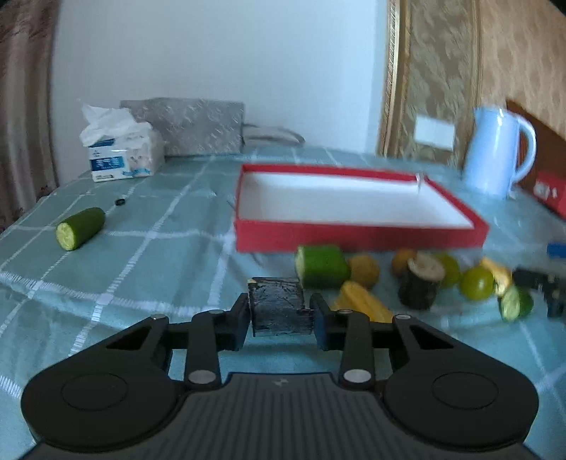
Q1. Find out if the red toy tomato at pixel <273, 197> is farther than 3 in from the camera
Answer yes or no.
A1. no red toy tomato in this image

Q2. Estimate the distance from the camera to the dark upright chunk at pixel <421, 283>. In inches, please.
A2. 7.0

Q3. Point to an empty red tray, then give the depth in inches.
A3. <357, 237>, 9.6 in

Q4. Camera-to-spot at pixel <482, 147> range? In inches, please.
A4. 20.1

